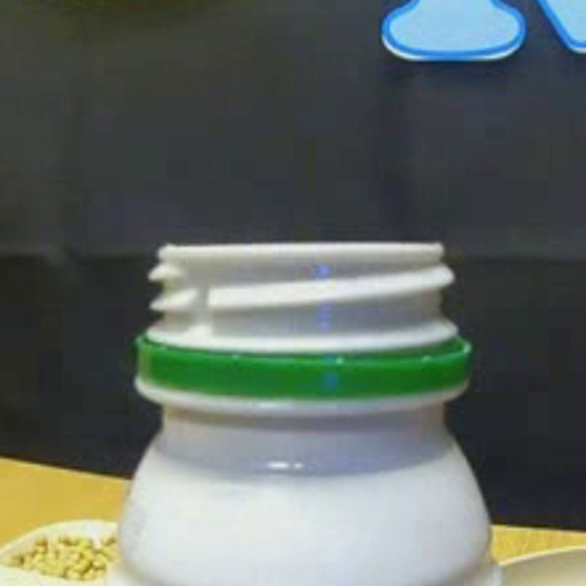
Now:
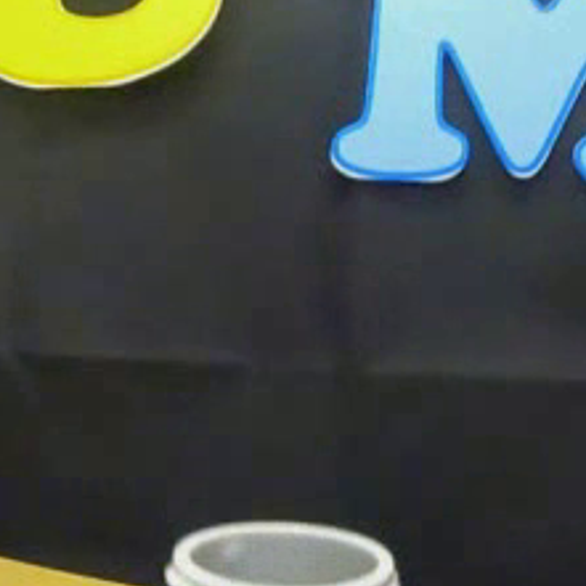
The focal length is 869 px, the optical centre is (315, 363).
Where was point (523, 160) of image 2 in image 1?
[583, 34]
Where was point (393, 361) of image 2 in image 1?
[462, 248]
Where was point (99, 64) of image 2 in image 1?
out of view
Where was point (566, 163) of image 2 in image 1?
out of view
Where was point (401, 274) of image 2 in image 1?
[464, 155]
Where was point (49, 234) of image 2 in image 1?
[95, 137]
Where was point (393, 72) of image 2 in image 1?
out of view
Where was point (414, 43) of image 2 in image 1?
out of view
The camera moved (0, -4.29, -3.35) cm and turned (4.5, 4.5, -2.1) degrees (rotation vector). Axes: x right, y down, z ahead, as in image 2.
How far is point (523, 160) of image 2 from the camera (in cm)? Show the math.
In image 1: (583, 34)
Lens distortion: too large to triangulate
Depth by eye: about 66.0 cm
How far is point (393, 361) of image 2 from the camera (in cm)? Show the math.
In image 1: (462, 248)
Lens distortion: too large to triangulate
Depth by eye: about 68.6 cm
